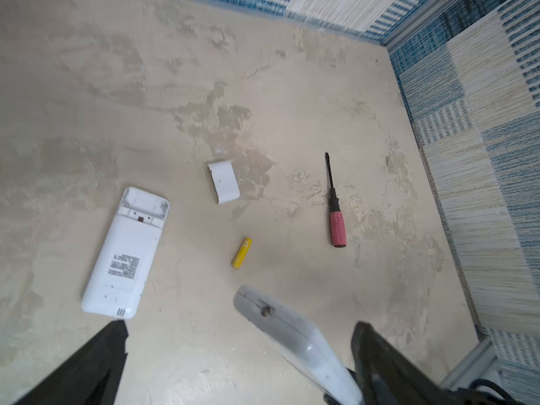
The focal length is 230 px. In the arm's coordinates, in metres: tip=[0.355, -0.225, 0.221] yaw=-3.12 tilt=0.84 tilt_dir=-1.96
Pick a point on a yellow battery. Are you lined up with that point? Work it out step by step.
Yellow battery: at (238, 259)
Where the gripper would land if it went straight down: (164, 297)
Error right in the picture ≈ 0.091 m
Error up in the picture ≈ 0.041 m
Picture right, in the arm's axes = (cos(yaw), sin(yaw)) = (cos(-3.12), sin(-3.12)) = (-1.000, -0.022)
Picture up, in the arm's axes = (-sin(yaw), cos(yaw)) = (0.022, -1.000)
Move = error right × picture right + error up × picture up = 0.091 × (-1.000, -0.022) + 0.041 × (0.022, -1.000) = (-0.090, -0.043) m
New position = tip + move = (0.355, -0.225) + (-0.090, -0.043) = (0.265, -0.268) m
Length of the move = √((-0.090)² + (-0.043)²) = 0.100 m
Lined up (within 0.02 m)? 0.100 ≥ 0.02, so no
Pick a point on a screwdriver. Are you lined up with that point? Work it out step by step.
Screwdriver: at (338, 230)
Where the gripper would land if it went straight down: (164, 297)
Error right in the picture ≈ 0.268 m
Error up in the picture ≈ 0.087 m
Picture right, in the arm's axes = (cos(yaw), sin(yaw)) = (cos(-3.12), sin(-3.12)) = (-1.000, -0.022)
Picture up, in the arm's axes = (-sin(yaw), cos(yaw)) = (0.022, -1.000)
Move = error right × picture right + error up × picture up = 0.268 × (-1.000, -0.022) + 0.087 × (0.022, -1.000) = (-0.266, -0.093) m
New position = tip + move = (0.355, -0.225) + (-0.266, -0.093) = (0.089, -0.318) m
Length of the move = √((-0.266)² + (-0.093)²) = 0.282 m
Lined up (within 0.02 m)? 0.282 ≥ 0.02, so no
